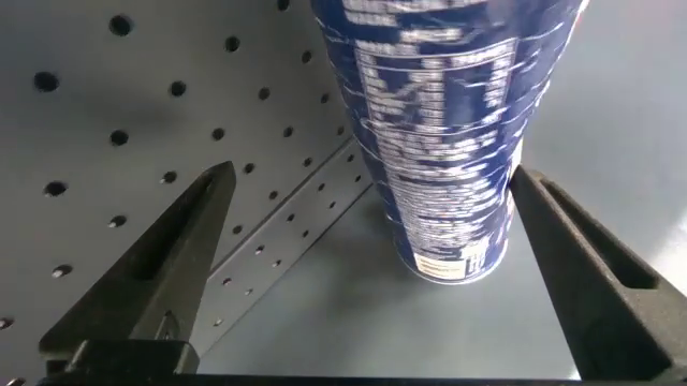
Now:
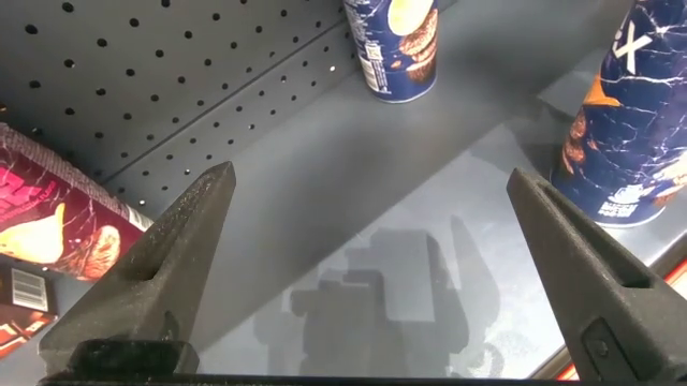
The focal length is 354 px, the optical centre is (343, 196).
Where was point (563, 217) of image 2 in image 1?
on the gripper
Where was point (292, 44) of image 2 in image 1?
[268, 203]
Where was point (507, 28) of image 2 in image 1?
[571, 106]
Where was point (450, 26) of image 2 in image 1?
hidden
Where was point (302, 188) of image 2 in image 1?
out of view
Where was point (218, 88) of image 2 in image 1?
hidden
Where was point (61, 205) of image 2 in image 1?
out of view
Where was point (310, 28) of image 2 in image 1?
[295, 171]
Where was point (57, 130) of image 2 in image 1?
out of view
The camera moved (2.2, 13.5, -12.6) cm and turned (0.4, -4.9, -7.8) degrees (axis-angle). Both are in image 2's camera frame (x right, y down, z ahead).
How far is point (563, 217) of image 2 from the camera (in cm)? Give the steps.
Same point in image 1: it moves with the camera, so can't triangulate
Depth by eye: about 9.7 cm
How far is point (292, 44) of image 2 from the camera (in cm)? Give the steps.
Same point in image 1: (268, 203)
Lens distortion: small
Corrected for the turn = (268, 203) rotated by (-0.4, 4.9, 7.8) degrees = (299, 197)
Shift in y = 197 - 44 = 153 px
Pixels from centre = 197 - 196 = 1 px
Depth = (focal length * move down - pixels from centre * move ahead) / shift = (354 * 13.5 - 1 * (-12.6)) / 153 = (4779 - (-12.6)) / 153 = 4791.6 / 153 = 31.3 cm
